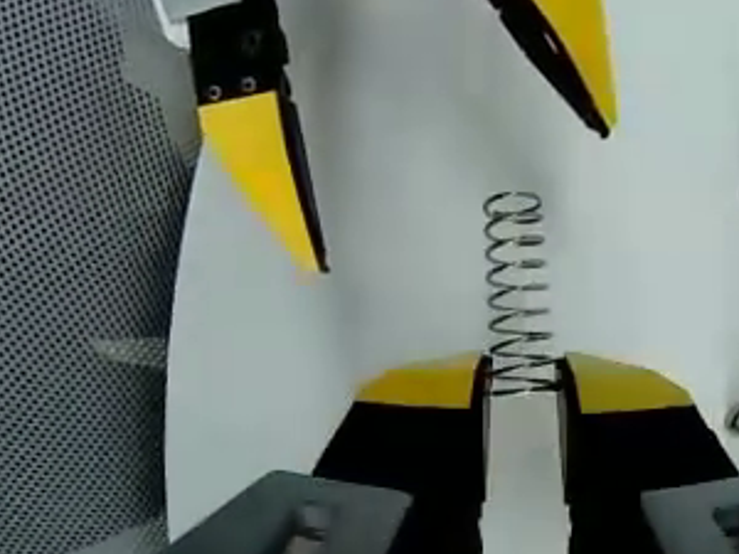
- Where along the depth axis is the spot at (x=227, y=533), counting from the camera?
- 6.5 cm.
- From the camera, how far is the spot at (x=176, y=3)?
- 10.9 cm.
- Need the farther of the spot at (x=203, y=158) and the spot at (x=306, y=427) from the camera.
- The spot at (x=203, y=158).
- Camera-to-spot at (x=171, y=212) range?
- 25.1 cm.
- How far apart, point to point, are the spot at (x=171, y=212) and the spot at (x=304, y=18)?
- 11.8 cm.
